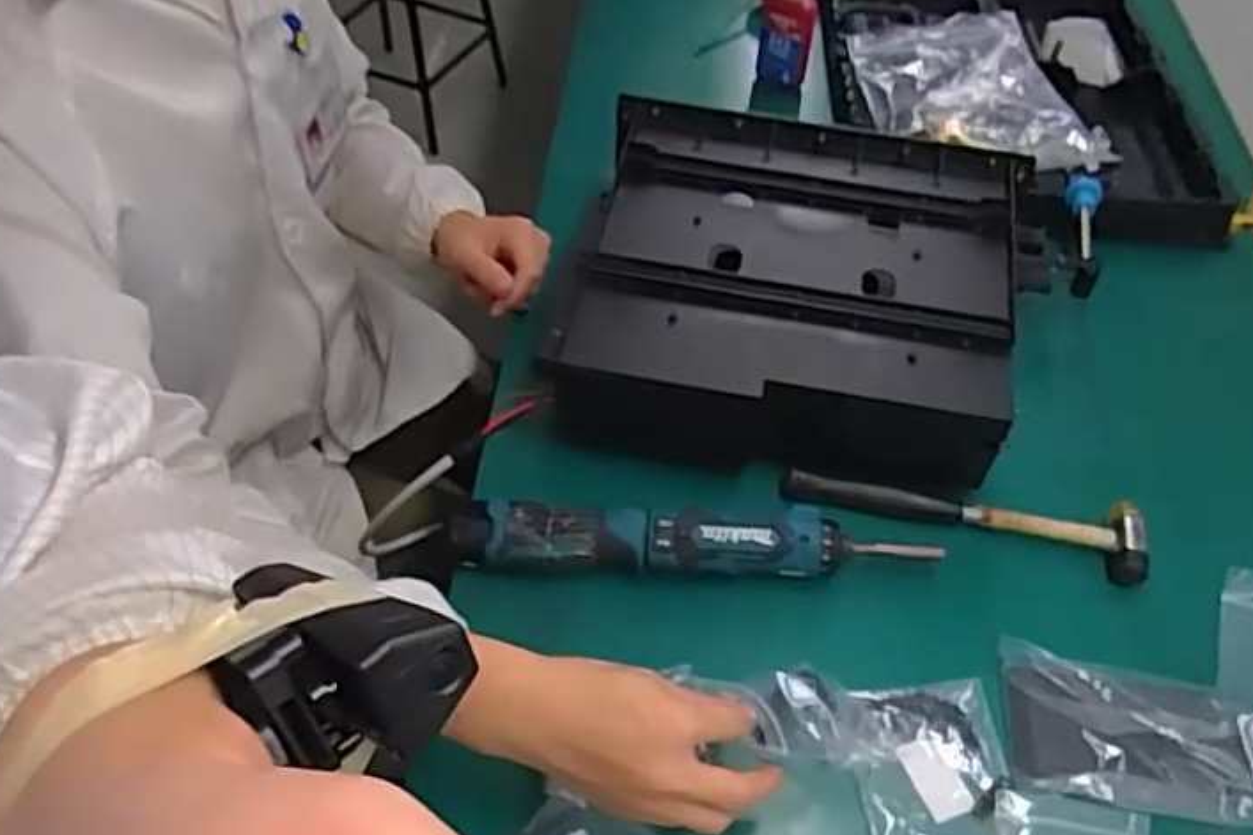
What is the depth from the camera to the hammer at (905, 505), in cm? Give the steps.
Opposite edges: (782, 496), (1147, 533)
True span parallel to the image plane ≈ 26.3 cm
Span in pixels = √((1147 − 782)² + (533 − 496)²) = 367 px
Focal length ≈ 1000 px
Distance from the camera = focal length × true span / span in pixels = 1000 × 26.3 / 367 = 71.7 cm
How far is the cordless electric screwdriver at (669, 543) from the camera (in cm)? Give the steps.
Opposite edges: (451, 539), (944, 549)
True span parallel to the image plane ≈ 33.3 cm
Span in pixels = √((944 − 451)² + (549 − 539)²) = 493 px
Distance from the camera = focal length × true span / span in pixels = 1000 × 33.3 / 493 = 67.5 cm
